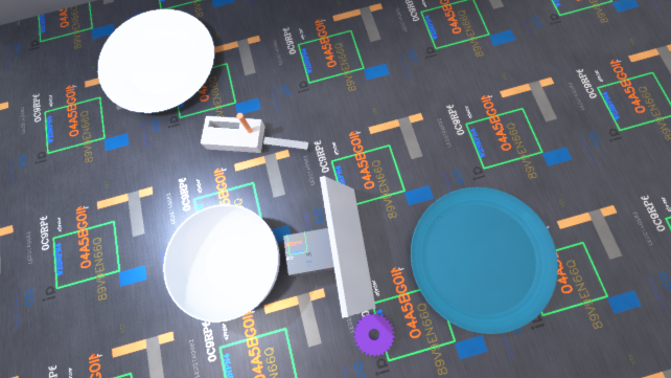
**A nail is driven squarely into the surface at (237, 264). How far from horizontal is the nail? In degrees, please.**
About 90 degrees

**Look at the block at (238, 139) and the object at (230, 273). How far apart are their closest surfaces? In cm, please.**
About 9.0 centimeters

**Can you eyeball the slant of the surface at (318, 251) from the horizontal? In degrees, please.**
About 0 degrees

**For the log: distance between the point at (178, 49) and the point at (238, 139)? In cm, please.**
About 18.9 centimeters

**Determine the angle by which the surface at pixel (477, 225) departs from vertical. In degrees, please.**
About 90 degrees

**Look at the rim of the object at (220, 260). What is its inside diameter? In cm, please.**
About 12.8 centimeters

